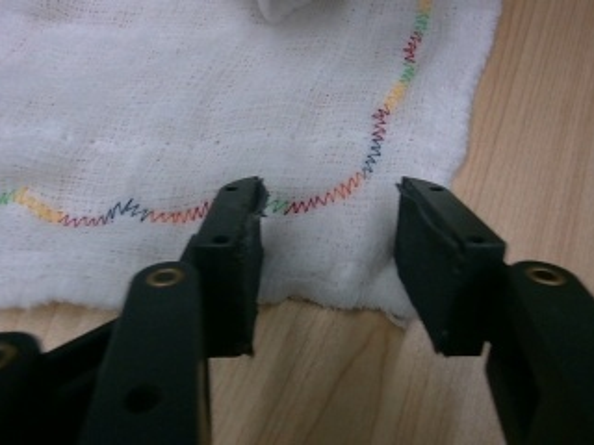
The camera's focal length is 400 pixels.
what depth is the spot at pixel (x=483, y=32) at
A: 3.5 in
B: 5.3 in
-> B
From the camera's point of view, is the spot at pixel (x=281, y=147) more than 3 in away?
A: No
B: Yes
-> B
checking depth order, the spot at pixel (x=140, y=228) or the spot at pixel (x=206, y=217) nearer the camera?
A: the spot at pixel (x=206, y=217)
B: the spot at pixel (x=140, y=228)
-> A
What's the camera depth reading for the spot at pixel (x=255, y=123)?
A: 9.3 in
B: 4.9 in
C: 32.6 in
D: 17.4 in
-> B
